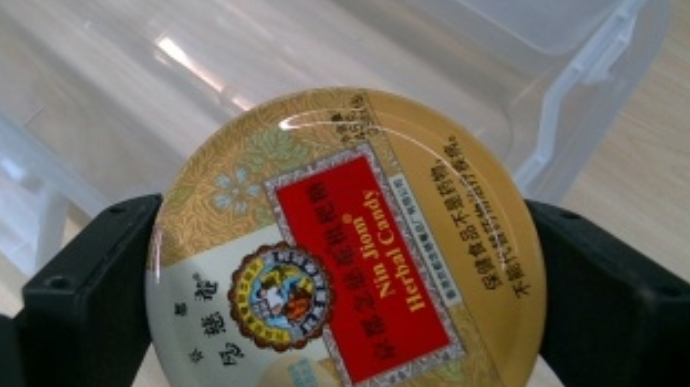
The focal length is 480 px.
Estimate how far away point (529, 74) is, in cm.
27.3
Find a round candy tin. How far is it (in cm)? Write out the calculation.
Pixel: (348, 277)
Edge pixels: (151, 269), (542, 269)
Apparent size = 542 - 151 = 391 px
Real size ≈ 5.9 cm
Distance from the camera = focal length · real size / apparent size = 480 · 5.9 / 391 = 7.2 cm
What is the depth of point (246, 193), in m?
0.075
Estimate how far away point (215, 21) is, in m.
0.285
